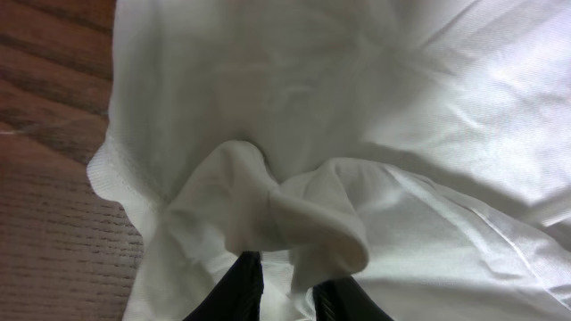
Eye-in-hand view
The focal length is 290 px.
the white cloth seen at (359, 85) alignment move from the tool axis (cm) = 2.7 to the right, 5.1 up
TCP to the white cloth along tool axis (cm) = 3.5
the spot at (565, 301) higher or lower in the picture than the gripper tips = lower
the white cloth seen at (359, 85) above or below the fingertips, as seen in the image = above
